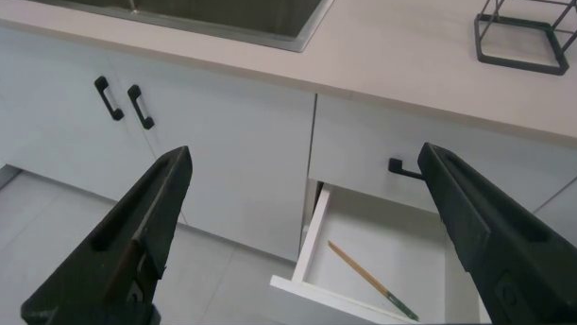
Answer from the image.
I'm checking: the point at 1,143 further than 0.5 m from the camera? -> yep
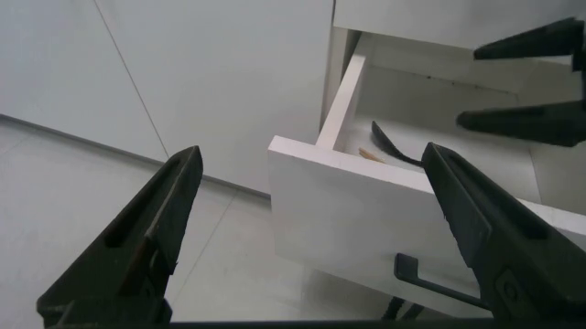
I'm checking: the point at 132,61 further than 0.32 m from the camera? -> yep
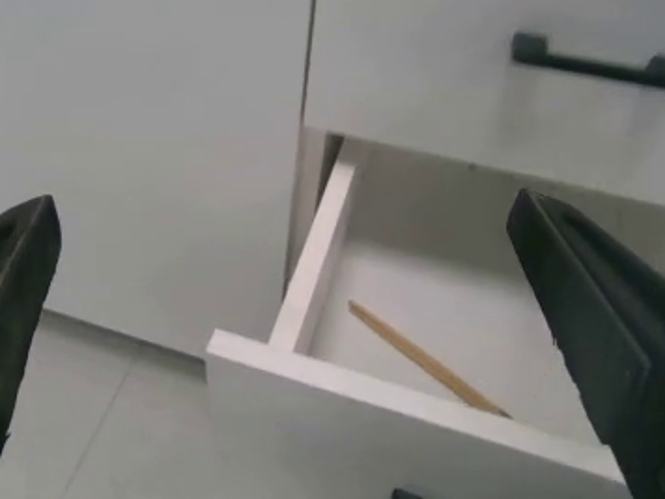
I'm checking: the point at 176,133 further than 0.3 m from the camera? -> yep
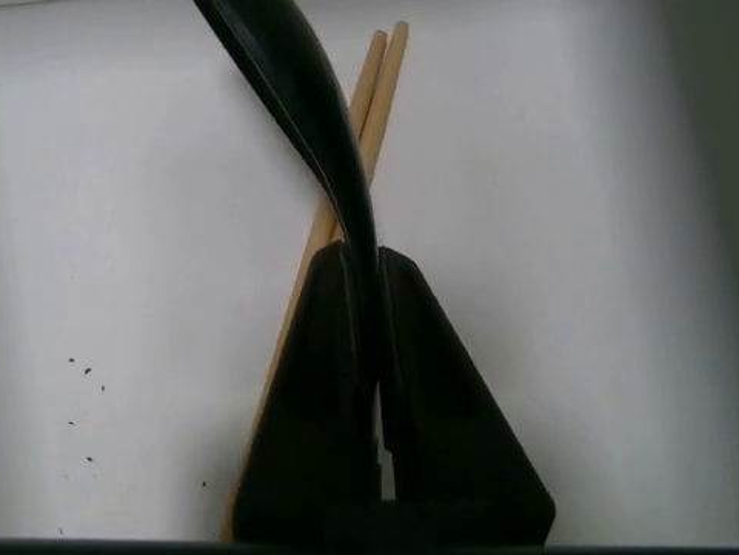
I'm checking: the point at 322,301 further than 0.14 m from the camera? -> nope
